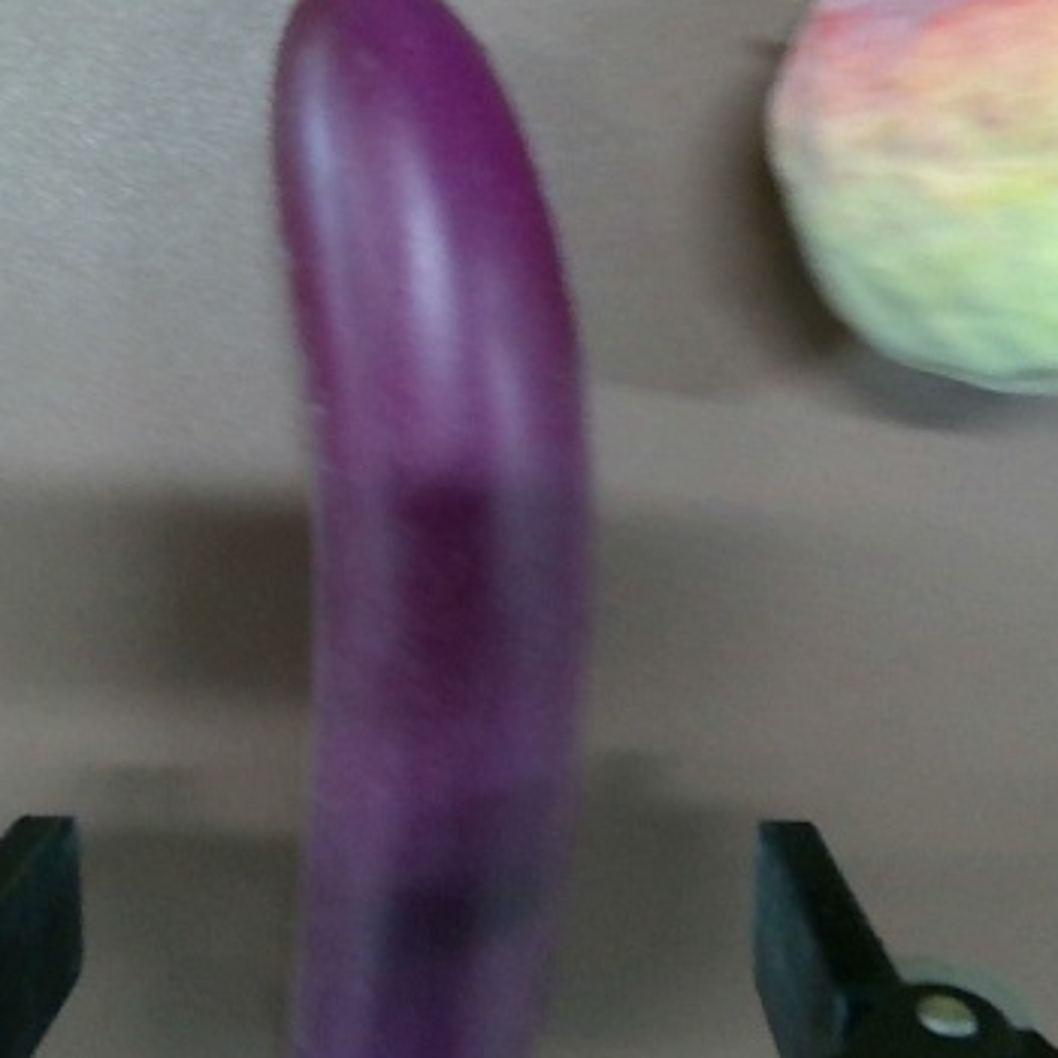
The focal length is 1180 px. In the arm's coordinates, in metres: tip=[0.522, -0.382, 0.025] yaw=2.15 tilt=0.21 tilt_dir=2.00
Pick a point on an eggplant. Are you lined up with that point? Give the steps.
Eggplant: at (439, 666)
Spot straight below the gripper: (419, 849)
Gap right in the image ≈ 0.003 m
Gap up in the image ≈ 0.027 m
Image right, in the arm's axes = (cos(yaw), sin(yaw)) = (cos(2.15), sin(2.15)) = (-0.547, 0.837)
Image up, in the arm's axes = (-sin(yaw), cos(yaw)) = (-0.837, -0.547)
Move = gap right * image right + gap up * image up = 0.003 * (-0.547, 0.837) + 0.027 * (-0.837, -0.547) = (-0.024, -0.012) m
Goal = tip + move = (0.522, -0.382) + (-0.024, -0.012) = (0.498, -0.394) m
Distance to move = sqrt((-0.024)^2 + (-0.012)^2) = 0.027 m
Lined up (within 0.02 m)? 0.027 >= 0.02, so no
